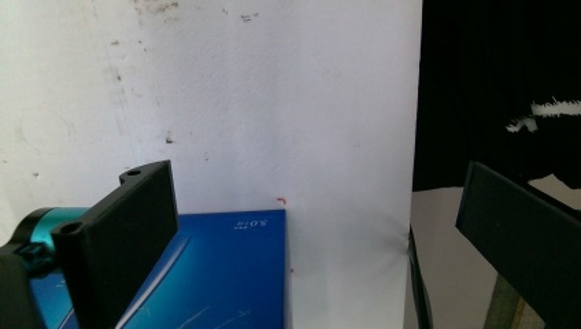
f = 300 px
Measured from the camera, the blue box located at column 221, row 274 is 240 mm away.
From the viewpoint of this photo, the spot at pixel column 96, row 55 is 283 mm away.
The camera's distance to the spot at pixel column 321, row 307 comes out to 390 mm.
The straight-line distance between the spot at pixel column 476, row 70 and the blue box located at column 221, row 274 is 365 mm.
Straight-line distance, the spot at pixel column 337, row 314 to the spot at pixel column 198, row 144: 285 mm.
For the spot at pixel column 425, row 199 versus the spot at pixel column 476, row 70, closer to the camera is the spot at pixel column 476, row 70.
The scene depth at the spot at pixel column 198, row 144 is 313 mm.
